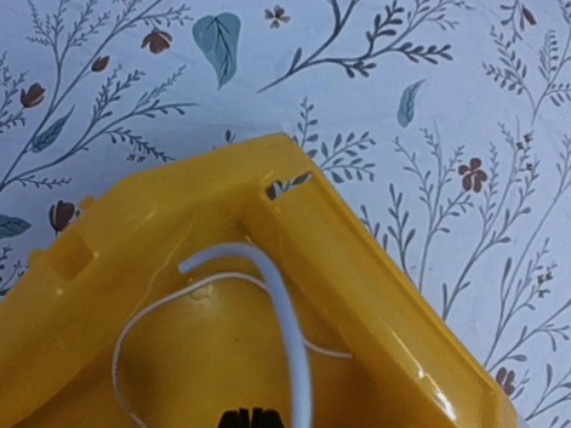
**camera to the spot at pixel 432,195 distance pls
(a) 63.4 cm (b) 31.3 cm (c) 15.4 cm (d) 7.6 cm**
(c)

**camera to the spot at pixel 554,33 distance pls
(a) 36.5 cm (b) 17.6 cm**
(b)

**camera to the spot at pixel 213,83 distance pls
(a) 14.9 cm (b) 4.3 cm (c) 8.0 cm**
(a)

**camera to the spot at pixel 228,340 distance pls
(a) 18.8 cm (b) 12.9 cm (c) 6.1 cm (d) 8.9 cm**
(b)

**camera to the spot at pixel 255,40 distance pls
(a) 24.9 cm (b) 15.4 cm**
(b)

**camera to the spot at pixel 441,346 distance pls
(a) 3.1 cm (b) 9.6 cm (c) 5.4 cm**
(b)

